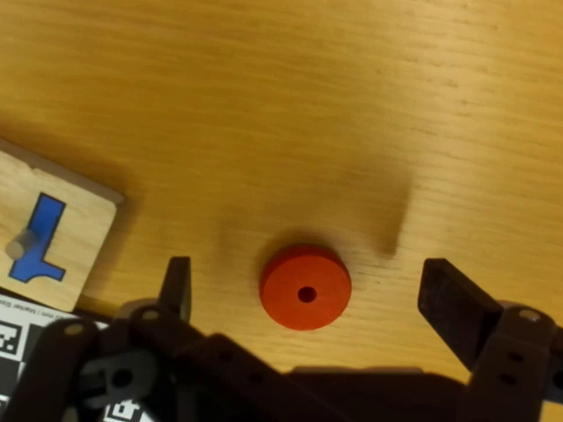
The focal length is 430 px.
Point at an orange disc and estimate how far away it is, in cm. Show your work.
Location: (306, 282)
Endpoints: (260, 287), (350, 287)
Size in the image = 350 − 260 = 90 px
True size ≈ 3.6 cm
Distance = focal length × true size / size in the image = 430 × 3.6 / 90 = 17.2 cm
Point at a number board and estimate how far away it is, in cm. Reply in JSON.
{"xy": [1, 194], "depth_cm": 15.8}
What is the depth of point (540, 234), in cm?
17.3
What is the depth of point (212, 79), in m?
0.153
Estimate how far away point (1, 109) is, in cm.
15.8
